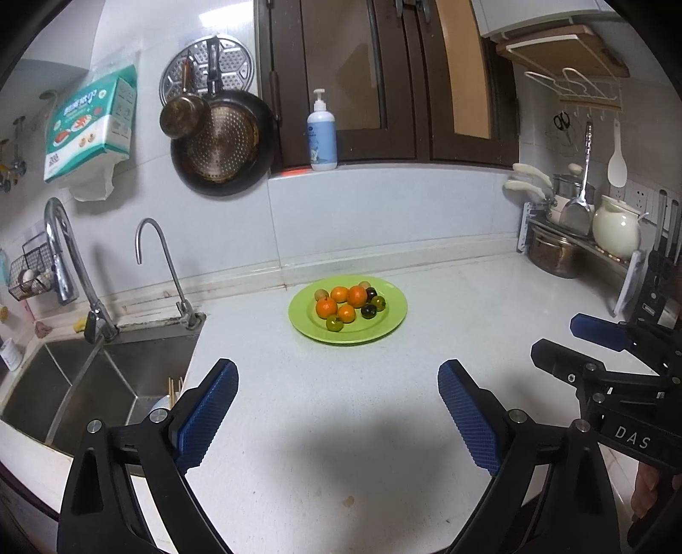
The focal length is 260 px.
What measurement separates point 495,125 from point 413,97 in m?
0.294

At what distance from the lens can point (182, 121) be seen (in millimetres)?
321

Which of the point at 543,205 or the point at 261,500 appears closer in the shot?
the point at 261,500

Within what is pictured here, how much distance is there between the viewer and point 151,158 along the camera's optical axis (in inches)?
15.97

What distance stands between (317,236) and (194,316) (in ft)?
1.077

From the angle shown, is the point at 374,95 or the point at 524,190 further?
the point at 524,190

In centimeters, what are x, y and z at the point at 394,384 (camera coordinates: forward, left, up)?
(33.6, -7.8, -13.0)

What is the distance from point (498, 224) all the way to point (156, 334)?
0.946 meters

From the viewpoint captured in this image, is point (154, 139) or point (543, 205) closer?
point (154, 139)

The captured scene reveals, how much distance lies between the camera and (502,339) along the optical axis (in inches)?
14.98

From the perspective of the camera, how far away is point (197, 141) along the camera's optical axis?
0.386 meters

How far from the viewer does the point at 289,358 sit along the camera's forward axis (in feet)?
1.300

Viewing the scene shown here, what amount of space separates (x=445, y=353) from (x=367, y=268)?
1.002 ft

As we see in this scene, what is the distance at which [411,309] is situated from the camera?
0.486 meters

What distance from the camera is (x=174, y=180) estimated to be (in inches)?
17.50

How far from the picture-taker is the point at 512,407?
0.265m

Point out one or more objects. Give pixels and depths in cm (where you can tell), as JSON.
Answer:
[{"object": "green plate", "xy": [392, 317], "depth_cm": 44.2}, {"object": "sink", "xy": [64, 392]}]

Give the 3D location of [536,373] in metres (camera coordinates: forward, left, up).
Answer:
(0.303, -0.304, -0.129)
